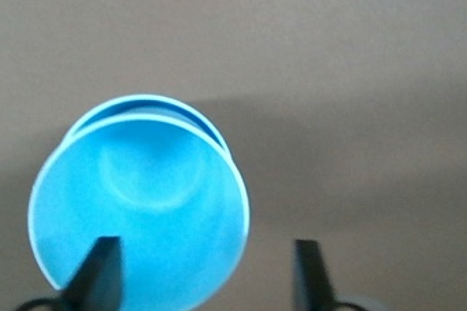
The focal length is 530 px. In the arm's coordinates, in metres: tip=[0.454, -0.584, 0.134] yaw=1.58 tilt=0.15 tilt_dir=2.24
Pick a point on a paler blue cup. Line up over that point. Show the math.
Paler blue cup: at (143, 173)
Where the gripper would land: (196, 214)
Gap right in the image ≈ -0.027 m
Gap up in the image ≈ 0.017 m
Image right, in the arm's axes = (cos(yaw), sin(yaw)) = (cos(1.58), sin(1.58)) = (-0.009, 1.000)
Image up, in the arm's axes = (-sin(yaw), cos(yaw)) = (-1.000, -0.009)
Move = gap right × image right + gap up × image up = -0.027 × (-0.009, 1.000) + 0.017 × (-1.000, -0.009) = (-0.017, -0.027) m
Target = tip + move = (0.454, -0.584) + (-0.017, -0.027) = (0.437, -0.611) m
Length of the move = √((-0.017)² + (-0.027)²) = 0.032 m
Already lined up (within 0.02 m)? 0.032 ≥ 0.02, so no
